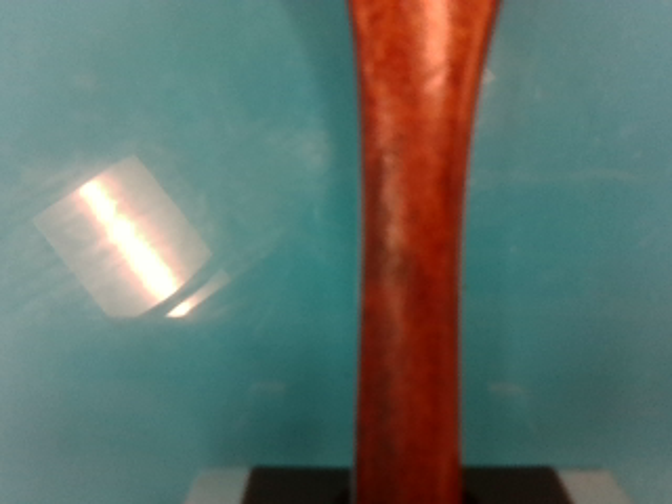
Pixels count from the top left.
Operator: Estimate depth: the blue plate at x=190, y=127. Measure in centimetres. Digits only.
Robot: 7.5
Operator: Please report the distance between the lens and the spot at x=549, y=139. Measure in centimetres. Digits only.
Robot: 7.4
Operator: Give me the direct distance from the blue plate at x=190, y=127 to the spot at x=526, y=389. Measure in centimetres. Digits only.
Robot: 5.0
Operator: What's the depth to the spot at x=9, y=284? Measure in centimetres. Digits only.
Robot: 7.6
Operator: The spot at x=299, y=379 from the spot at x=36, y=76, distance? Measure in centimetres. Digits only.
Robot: 4.7
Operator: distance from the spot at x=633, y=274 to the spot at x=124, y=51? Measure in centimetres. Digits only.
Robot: 6.4
